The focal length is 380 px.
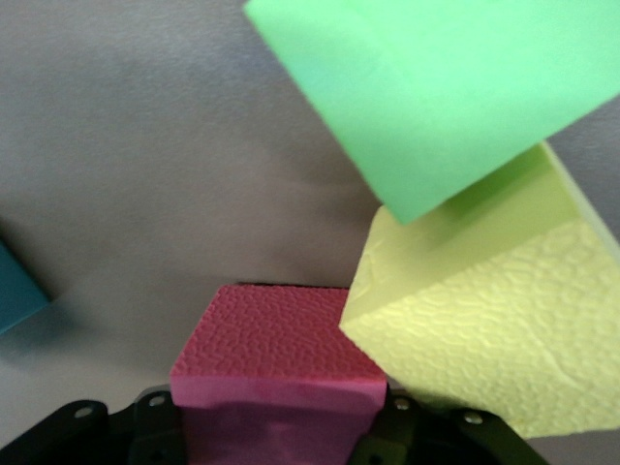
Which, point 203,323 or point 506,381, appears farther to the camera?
point 203,323

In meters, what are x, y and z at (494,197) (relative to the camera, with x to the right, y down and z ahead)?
(0.042, -0.009, 0.087)

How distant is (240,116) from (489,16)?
94 mm

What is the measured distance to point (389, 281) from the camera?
0.096 meters

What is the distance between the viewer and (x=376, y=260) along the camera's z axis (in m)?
0.108

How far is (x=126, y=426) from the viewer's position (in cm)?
10.8

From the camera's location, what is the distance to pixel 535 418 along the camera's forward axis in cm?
9.6

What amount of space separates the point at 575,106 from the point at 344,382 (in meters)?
0.082

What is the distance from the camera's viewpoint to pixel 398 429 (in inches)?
3.97

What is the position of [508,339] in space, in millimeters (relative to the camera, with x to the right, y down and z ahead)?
(44, 23, 85)

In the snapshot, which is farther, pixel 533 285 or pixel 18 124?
pixel 18 124

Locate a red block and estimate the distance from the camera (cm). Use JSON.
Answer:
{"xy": [277, 338], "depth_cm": 11.8}

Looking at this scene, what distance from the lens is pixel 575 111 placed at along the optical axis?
0.071m

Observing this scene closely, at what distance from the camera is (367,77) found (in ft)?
0.245

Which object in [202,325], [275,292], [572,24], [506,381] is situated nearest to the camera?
[572,24]

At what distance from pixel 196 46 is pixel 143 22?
2.1cm

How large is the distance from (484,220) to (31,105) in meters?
0.174

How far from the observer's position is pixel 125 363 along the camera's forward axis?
0.615ft
